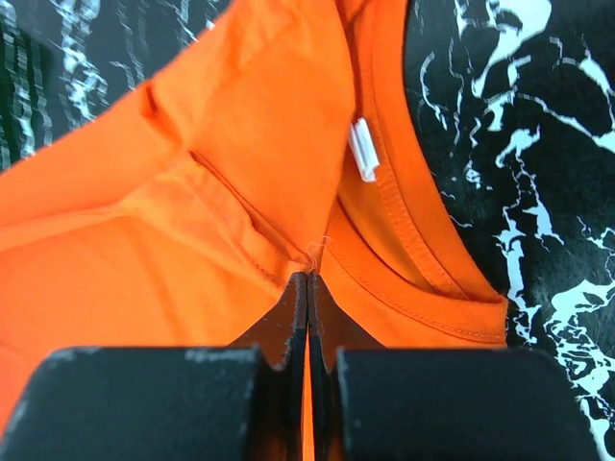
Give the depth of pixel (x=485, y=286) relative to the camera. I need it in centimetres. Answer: 18.7
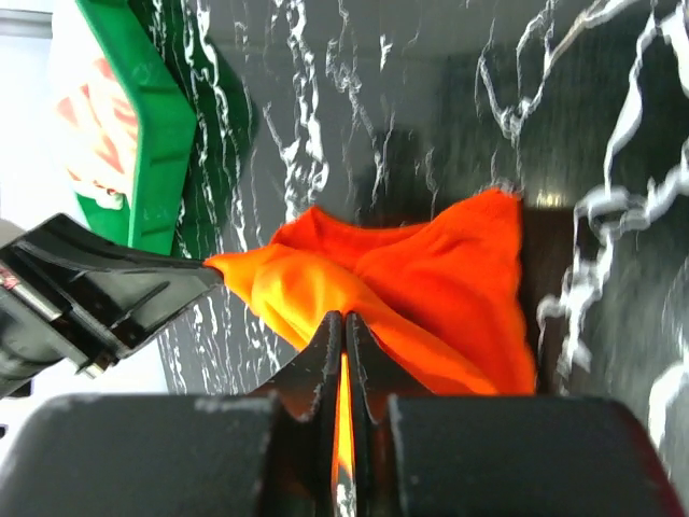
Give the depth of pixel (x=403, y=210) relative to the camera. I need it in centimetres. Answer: 25.6
